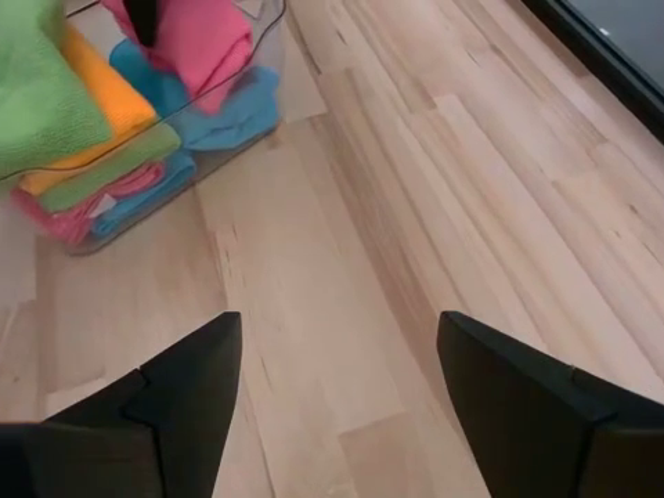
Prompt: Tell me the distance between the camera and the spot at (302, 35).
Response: 0.481 meters

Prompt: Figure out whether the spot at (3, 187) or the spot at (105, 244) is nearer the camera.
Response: the spot at (3, 187)

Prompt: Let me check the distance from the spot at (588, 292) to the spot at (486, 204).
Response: 0.097 meters

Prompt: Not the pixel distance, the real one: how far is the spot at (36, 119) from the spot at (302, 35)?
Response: 0.312 meters

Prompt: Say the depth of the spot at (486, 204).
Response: 0.368 meters

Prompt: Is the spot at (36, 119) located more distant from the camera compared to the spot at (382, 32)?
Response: no

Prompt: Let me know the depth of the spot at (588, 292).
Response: 0.328 meters

